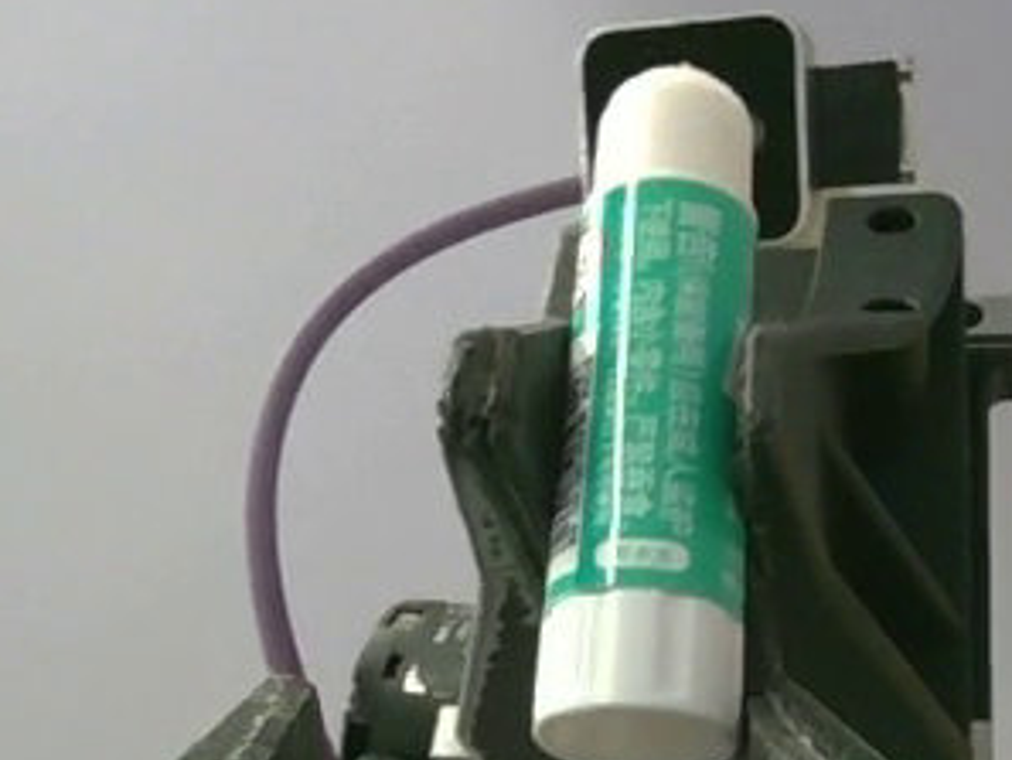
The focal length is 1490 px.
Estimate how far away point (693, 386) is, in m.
0.142
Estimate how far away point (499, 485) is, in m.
0.146
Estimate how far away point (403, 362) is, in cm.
75.9
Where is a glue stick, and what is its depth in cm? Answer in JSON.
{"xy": [638, 649], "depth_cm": 13.2}
